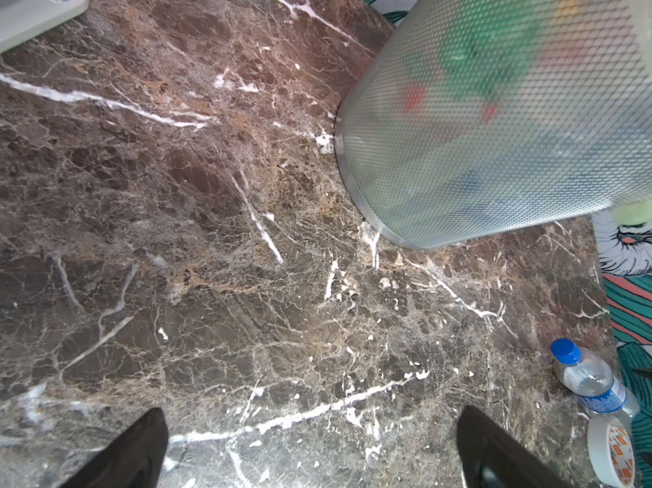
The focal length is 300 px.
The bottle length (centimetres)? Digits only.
15.4
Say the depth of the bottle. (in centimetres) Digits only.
41.3
